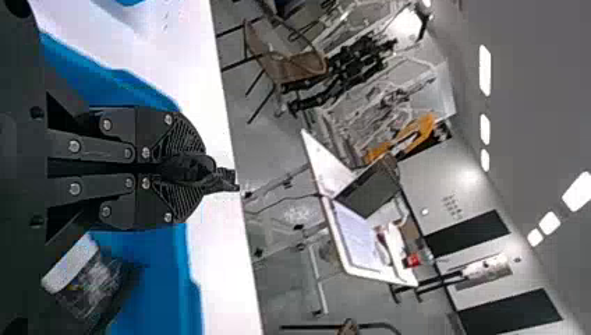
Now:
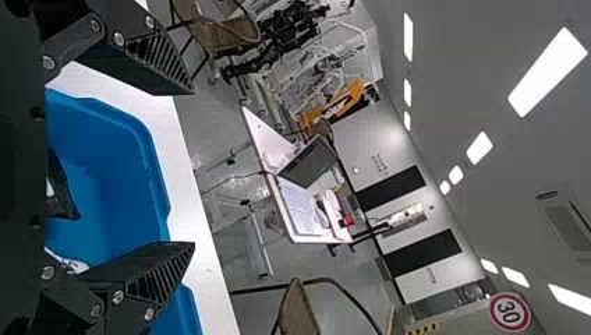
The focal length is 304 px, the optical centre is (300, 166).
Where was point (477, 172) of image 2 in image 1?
[577, 221]
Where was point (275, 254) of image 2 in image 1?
[331, 291]
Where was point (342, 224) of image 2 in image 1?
[406, 263]
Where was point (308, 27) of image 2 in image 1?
[375, 61]
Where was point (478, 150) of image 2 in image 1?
[580, 194]
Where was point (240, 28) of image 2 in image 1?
[306, 61]
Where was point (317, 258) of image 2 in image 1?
[378, 303]
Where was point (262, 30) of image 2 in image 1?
[329, 64]
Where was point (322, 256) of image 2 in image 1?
[384, 300]
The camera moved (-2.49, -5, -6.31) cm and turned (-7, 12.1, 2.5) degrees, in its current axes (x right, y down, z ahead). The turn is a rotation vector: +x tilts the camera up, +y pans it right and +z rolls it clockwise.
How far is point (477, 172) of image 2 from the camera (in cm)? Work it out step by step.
In image 1: (577, 221)
Lens distortion: small
With the camera's turn undone = (577, 221) rotated by (7, -12.1, -2.5) degrees = (476, 169)
Shift in y = 169 - 172 = -3 px, too small to triangulate
Depth ≈ 549.0 cm
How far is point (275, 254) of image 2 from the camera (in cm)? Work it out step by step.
In image 1: (331, 291)
Lens distortion: small
With the camera's turn undone = (331, 291) rotated by (7, -12.1, -2.5) degrees = (271, 249)
Shift in y = 249 - 254 = -5 px, too small to triangulate
Depth ≈ 270.4 cm
